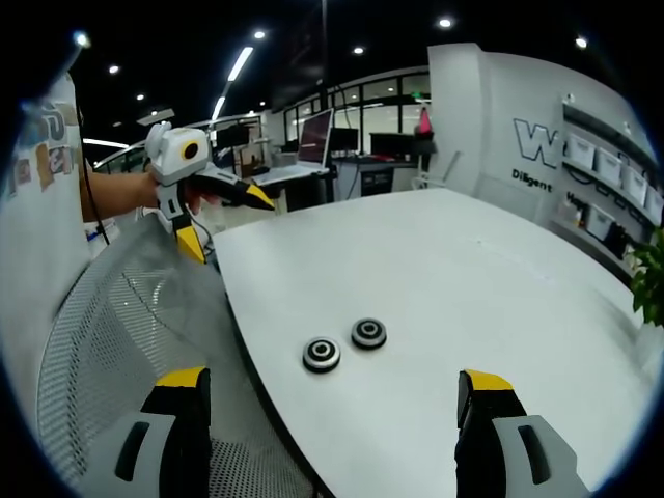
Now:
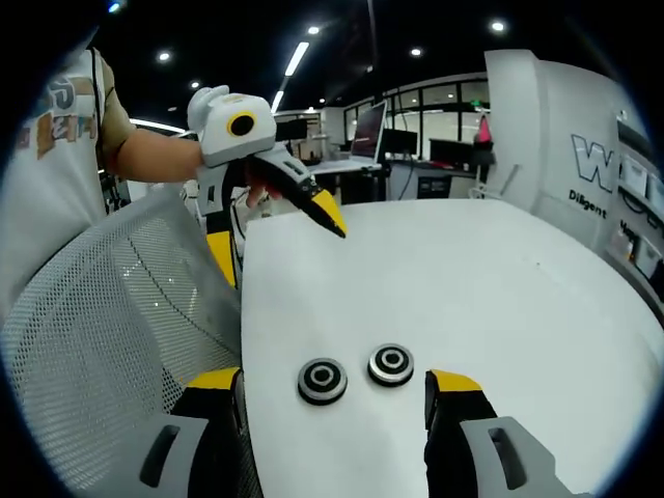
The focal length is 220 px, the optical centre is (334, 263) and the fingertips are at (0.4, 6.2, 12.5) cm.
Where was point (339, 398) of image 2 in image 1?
[337, 364]
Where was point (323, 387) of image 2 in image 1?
[324, 357]
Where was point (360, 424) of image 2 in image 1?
[358, 382]
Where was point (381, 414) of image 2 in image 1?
[371, 371]
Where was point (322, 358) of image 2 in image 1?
[318, 337]
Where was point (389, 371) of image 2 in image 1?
[369, 338]
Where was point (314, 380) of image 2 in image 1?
[316, 353]
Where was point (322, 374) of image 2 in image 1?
[321, 348]
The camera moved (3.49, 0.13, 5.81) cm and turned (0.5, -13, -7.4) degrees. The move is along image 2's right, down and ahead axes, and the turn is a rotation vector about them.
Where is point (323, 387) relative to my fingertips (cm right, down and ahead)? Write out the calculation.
In image 1: (324, 357)
Lens distortion: significant, but it mostly cancels in the depth
Corrected for the turn = (324, 357) rotated by (-0.5, 13, 7.4) degrees = (362, 361)
Disparity in x = 362 − 323 = 39 px
Pixels from centre = 362 − 334 = 28 px
Depth = (focal length × move right − pixels from centre × move ahead) ÷ disparity = (220 × 3.49 − 28 × 5.81) ÷ 39 = (767.8 − 162.68) ÷ 39 = 605.12 ÷ 39 = 15.5 cm
Right of the camera ≈ -0.9 cm
Down from the camera ≈ 9.9 cm
From the fingertips = (right, down, depth) − fingertips = (-0.9, 9.9, 15.5) − (0.4, 6.2, 12.5) = (-1.3, 3.7, 3.0) cm
Would closing now pinch that exact spot? no
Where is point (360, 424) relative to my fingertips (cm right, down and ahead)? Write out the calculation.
In image 1: (358, 382)
Lens distortion: too large to triangulate
Depth ≈ 14.4 cm
Right of the camera ≈ 2.1 cm
Down from the camera ≈ 13.2 cm
From the fingertips = (right, down, depth) − fingertips = (2.1, 13.2, 14.4) − (0.4, 6.2, 12.5) = (1.7, 7.0, 1.9) cm
Would closing now pinch that exact spot? no
